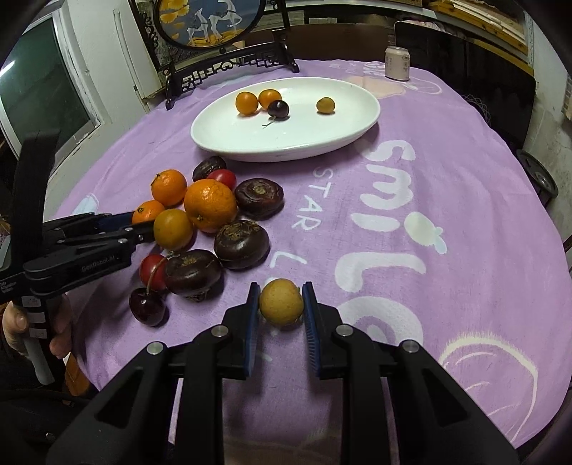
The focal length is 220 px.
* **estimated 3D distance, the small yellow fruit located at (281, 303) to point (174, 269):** 3.1 inches.
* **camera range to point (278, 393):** 4.0 inches.
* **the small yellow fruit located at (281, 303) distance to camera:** 4.2 inches.
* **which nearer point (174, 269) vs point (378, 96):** Point (174, 269).
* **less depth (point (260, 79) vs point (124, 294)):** Point (124, 294).
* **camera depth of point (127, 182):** 10.6 inches.
